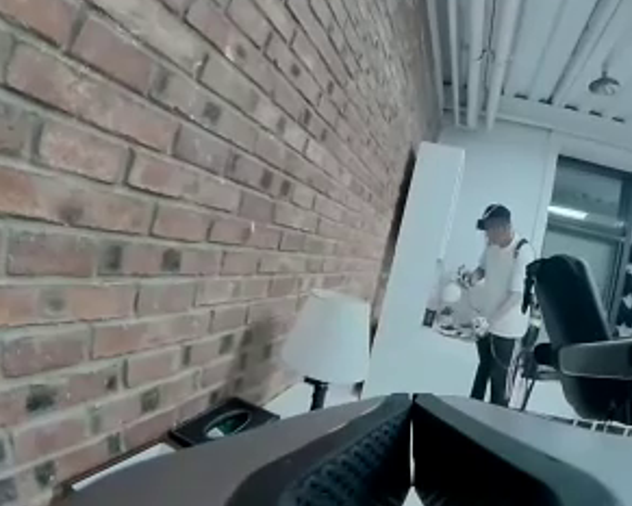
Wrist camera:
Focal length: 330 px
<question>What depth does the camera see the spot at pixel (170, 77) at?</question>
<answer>I'd say 426 mm.</answer>
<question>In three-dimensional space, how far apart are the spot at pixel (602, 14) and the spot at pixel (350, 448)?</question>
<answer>The distance is about 2449 mm.</answer>
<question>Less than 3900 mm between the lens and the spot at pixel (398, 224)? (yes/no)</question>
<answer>yes</answer>
